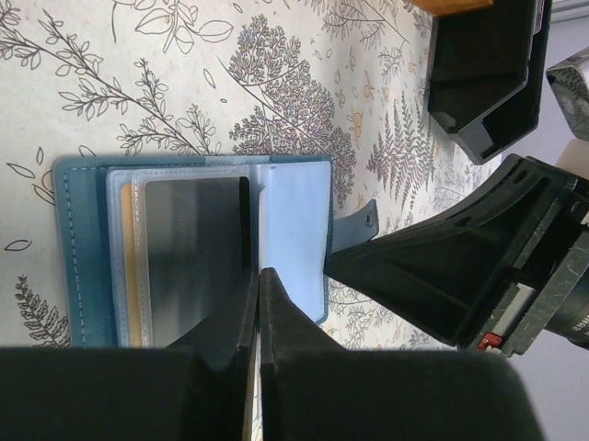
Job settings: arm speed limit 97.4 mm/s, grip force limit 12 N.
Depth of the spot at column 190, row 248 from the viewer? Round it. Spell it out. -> six inches
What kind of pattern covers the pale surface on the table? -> It has a printed pattern of leafy branches, ferns and other plants.
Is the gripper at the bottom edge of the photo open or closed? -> It looks closed, with its two dark jaws meeting in the middle.
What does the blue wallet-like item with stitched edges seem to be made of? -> Leather or imitation leather
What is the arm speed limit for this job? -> 97.4 mm/s
